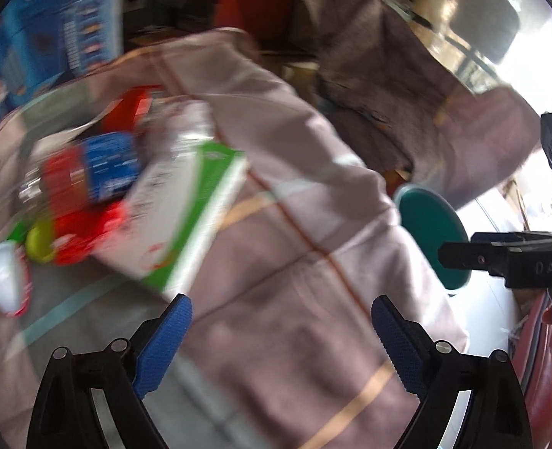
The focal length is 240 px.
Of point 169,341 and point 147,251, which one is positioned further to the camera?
point 147,251

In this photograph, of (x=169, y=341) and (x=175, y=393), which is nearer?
(x=169, y=341)

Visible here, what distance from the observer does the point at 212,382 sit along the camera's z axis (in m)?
0.140

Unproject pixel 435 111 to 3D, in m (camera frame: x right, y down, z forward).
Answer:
(0.457, -0.334, 0.514)

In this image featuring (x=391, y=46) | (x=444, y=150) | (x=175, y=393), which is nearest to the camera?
(x=175, y=393)

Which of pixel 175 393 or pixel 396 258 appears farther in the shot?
pixel 396 258

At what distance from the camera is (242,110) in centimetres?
27.5

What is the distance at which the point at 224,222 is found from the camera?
210 millimetres

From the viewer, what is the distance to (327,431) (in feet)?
0.426

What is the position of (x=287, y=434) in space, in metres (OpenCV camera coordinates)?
(0.008, 0.157, 0.125)

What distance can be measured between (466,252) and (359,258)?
0.104m

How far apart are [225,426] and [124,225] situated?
169 millimetres

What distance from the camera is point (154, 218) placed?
6.45 inches

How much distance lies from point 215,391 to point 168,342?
0.295 feet

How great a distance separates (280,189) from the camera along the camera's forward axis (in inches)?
9.52

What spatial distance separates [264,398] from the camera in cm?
14.0

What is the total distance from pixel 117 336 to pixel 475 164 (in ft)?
2.780

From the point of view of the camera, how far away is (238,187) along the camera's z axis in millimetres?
234

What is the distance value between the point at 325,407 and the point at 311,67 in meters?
0.751

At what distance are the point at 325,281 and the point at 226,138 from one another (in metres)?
0.197

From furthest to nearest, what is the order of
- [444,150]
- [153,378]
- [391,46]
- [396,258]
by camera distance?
[444,150]
[391,46]
[396,258]
[153,378]

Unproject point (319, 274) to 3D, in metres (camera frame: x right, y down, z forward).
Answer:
(0.037, 0.042, 0.195)

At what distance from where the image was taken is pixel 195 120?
7.37 inches
